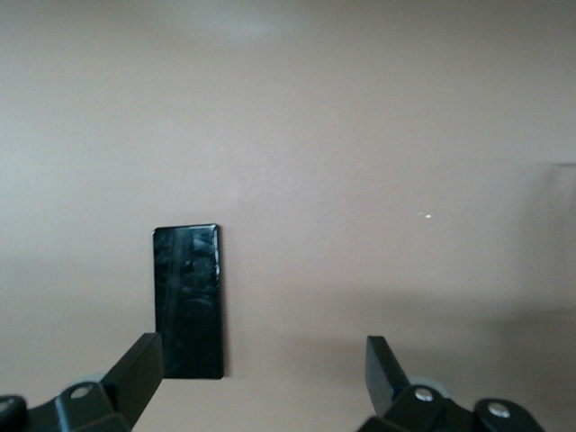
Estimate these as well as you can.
### Estimate the distance that separates the surface at <447, 74> and the surface at <300, 174>. No need to be exact.
7 in.

### Please compute the straight-line distance between the surface at <382, 203> and the surface at <503, 109>. No need to be exact.
6 in.

### Determine whether the surface at <284, 80> is positioned at a distance of less than 6 in from the camera.
Nope.

### Estimate depth: the surface at <300, 174>. No need to be exact.
14 in.

### If I'm looking through this camera, how far away is the surface at <239, 166>? No need to be exact.
15 in.

